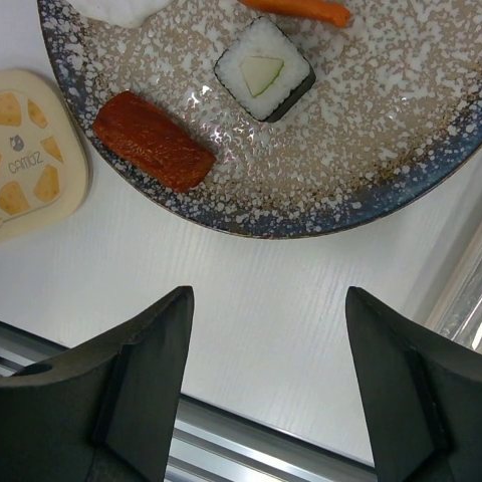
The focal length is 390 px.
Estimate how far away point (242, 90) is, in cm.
20.8
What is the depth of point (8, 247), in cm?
29.6
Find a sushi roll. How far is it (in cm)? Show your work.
Pixel: (263, 70)
Edge pixels: (236, 43), (295, 102)
Size in pixels = sqrt((295 - 236)^2 + (102 - 43)^2) = 83 px
Physical size: about 4.3 cm
Distance = focal length * physical size / size in pixels = 390 * 4.3 / 83 = 20.2 cm
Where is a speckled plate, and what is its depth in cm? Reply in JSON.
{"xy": [422, 77], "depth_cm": 21.0}
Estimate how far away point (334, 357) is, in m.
0.27
